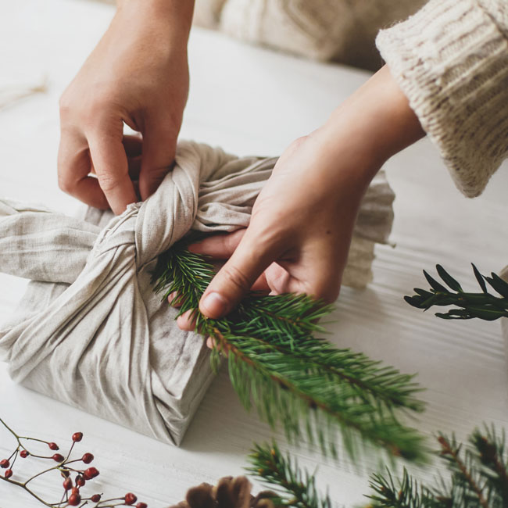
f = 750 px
Q1. Which of the pine sprig at x=296, y=364 and the point at x=189, y=178 is at the front, depth-wise?
A1. The pine sprig at x=296, y=364 is the nearer one.

Q2. Which is the more faraway one, the point at x=135, y=8 or the point at x=232, y=274?
A2. I'd go with the point at x=135, y=8.

Q3. If I'm looking through this camera, how far away is the point at x=33, y=426? Answer in inches.
A3. It's roughly 24.8 inches from the lens.

